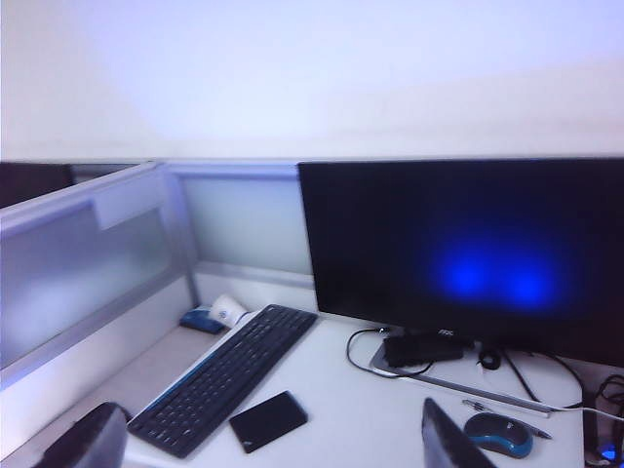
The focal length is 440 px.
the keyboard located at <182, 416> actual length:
43cm
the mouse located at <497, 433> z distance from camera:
66cm
